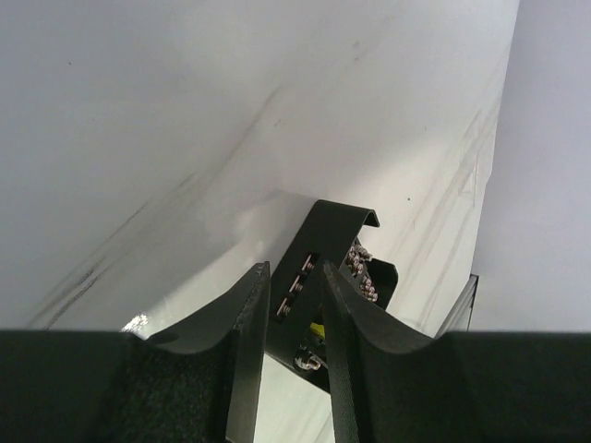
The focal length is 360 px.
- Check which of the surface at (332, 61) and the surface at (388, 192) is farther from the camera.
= surface at (388, 192)
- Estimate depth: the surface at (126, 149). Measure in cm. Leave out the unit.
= 11.1
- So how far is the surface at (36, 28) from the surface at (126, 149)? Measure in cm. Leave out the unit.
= 3.6
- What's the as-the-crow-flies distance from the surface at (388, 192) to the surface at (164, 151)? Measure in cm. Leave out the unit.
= 20.0
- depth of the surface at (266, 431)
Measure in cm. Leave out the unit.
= 21.5
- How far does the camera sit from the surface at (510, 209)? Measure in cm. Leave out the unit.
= 64.0
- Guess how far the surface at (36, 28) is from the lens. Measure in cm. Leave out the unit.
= 8.7
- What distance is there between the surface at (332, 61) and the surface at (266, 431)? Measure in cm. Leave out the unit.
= 21.4
